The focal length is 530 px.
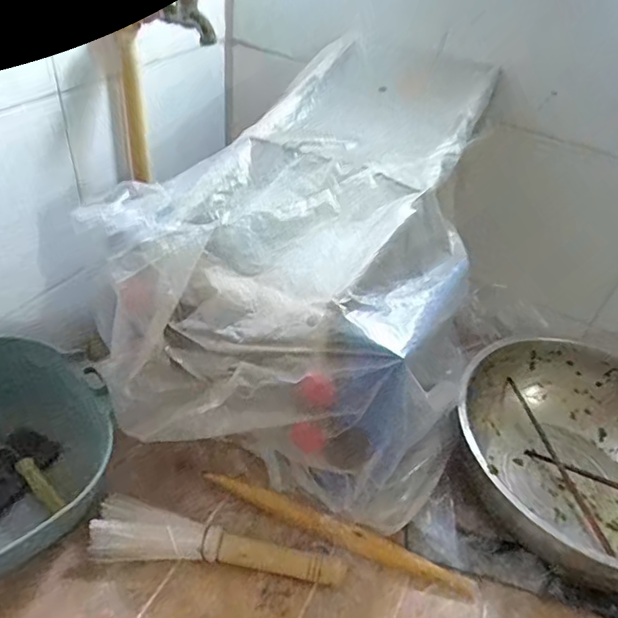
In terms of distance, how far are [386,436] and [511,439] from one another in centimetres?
30.4

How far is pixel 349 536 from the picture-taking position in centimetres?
55.8

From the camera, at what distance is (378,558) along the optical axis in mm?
552

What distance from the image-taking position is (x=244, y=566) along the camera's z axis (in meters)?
0.526

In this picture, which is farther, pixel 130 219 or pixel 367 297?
pixel 130 219

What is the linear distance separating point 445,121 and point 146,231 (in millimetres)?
356

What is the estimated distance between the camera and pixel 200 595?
0.516 meters

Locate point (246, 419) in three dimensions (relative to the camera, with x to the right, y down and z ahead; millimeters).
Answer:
(-58, 104, 501)

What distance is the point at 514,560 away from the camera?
57.0cm

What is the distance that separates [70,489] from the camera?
0.601 m

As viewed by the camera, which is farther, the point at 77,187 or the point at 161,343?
the point at 77,187

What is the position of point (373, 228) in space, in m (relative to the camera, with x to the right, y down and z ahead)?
(0.061, -0.077, 0.510)

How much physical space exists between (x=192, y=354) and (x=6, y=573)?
0.914 ft

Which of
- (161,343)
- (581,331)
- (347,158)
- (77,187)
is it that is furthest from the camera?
(581,331)

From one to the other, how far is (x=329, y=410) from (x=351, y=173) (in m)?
0.250

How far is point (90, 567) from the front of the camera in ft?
1.729

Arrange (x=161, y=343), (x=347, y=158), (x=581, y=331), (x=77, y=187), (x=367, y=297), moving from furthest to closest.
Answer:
1. (x=581, y=331)
2. (x=77, y=187)
3. (x=347, y=158)
4. (x=161, y=343)
5. (x=367, y=297)

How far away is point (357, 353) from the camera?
45.3 centimetres

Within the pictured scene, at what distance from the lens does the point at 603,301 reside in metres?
0.777

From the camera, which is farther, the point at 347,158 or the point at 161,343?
the point at 347,158

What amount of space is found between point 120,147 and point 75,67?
0.121 metres

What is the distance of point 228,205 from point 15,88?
10.43 inches

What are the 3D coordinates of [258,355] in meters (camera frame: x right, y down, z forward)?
(-0.048, 0.044, 0.508)
